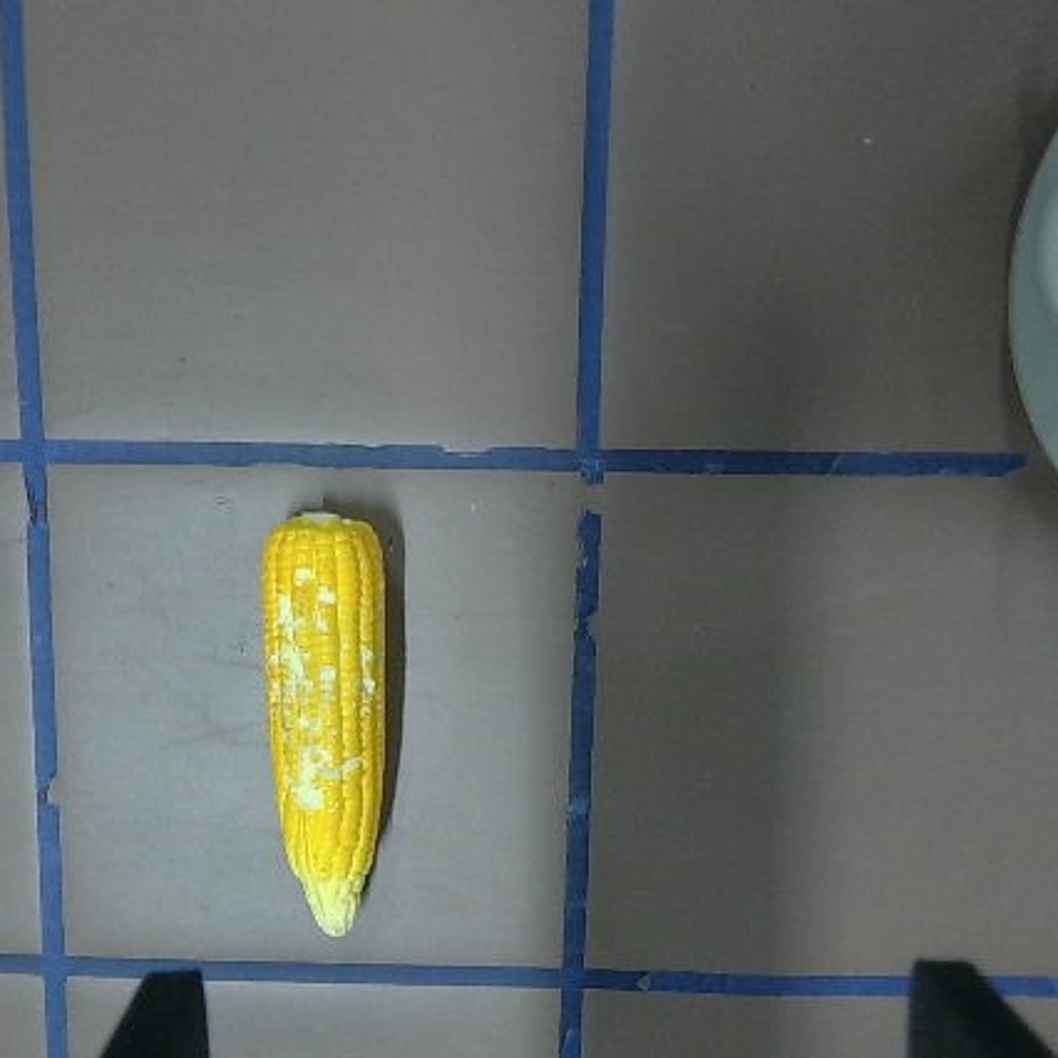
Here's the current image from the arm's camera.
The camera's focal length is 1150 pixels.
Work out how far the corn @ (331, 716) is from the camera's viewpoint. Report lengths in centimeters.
47.6 centimeters
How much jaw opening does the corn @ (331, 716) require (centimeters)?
5.0 centimeters
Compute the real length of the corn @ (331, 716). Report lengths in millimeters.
188 millimeters
